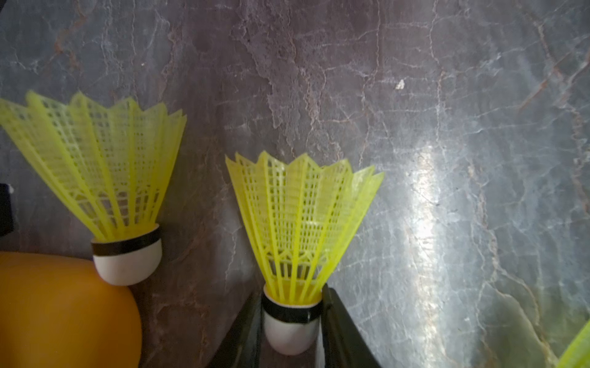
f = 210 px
1. Could you check which is nearer to the camera, the point at <409, 309> or the point at <236, 99>?
The point at <409, 309>.
2. Measure the point at <415, 18> to the point at <385, 293>, straight line.
0.146 metres.
3. What distance is there between the point at <236, 99> and the point at <296, 130>?
0.041 metres.
4. the depth at the point at <415, 18>?
0.121 metres.
5. Give me the depth of the point at <296, 130>.
0.119 metres.
6. How far is the point at <534, 97> away from the point at <409, 309>?
0.123 metres.
